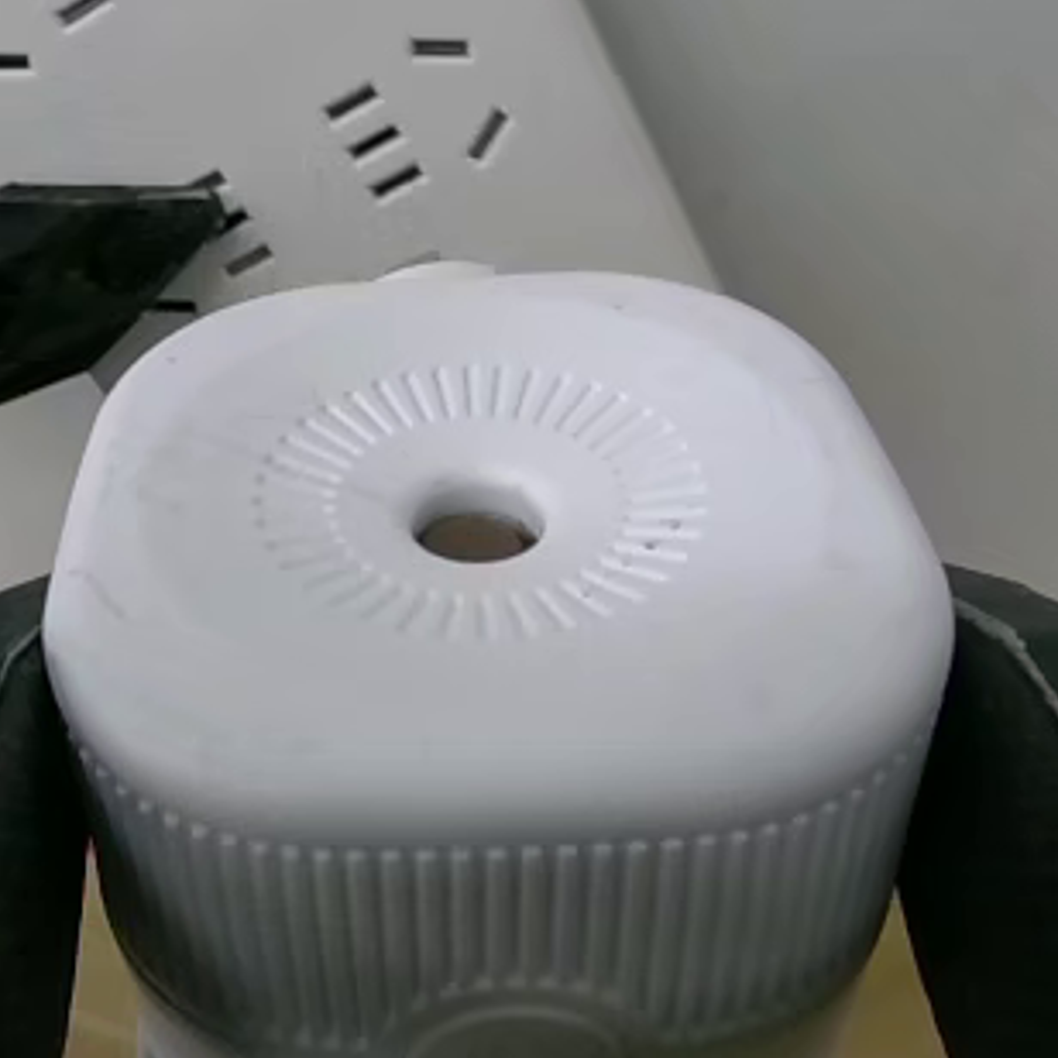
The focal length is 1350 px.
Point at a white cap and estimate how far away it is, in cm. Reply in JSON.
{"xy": [499, 857], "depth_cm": 6.8}
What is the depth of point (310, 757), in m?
0.069
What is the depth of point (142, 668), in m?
0.075
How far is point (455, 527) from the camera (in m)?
0.093
